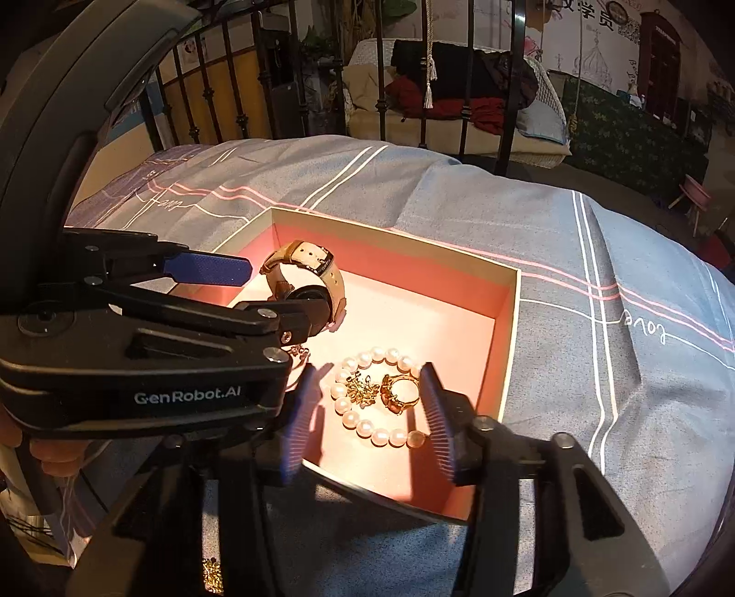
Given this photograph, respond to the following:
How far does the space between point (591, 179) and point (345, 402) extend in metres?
2.343

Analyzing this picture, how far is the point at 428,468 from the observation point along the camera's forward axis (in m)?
0.127

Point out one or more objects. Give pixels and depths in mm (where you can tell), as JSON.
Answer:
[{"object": "gold charm", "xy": [362, 388], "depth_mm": 160}, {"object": "gold ring", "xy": [399, 391]}, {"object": "pearl bracelet", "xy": [367, 422]}, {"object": "pink-lined open box", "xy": [510, 321], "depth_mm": 139}, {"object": "tan-strap watch", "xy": [308, 275]}]

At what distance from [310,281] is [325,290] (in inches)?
0.97

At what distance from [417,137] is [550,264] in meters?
1.058

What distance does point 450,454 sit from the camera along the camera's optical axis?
72 mm

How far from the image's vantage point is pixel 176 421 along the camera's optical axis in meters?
0.051

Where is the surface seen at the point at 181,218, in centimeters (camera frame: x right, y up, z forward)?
(-23.6, 10.1, 29.6)

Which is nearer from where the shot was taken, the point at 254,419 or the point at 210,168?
the point at 254,419

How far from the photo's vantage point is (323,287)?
0.207 metres

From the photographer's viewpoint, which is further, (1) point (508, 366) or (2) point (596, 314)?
(2) point (596, 314)

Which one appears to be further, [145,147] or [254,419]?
[145,147]

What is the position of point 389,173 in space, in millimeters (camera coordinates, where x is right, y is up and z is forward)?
(30, 156, 333)

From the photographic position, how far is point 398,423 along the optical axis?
5.72 inches

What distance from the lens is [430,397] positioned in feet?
0.338

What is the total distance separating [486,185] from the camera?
0.319m

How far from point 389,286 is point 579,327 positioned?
0.160m

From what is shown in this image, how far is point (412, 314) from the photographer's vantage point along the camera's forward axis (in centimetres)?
20.0
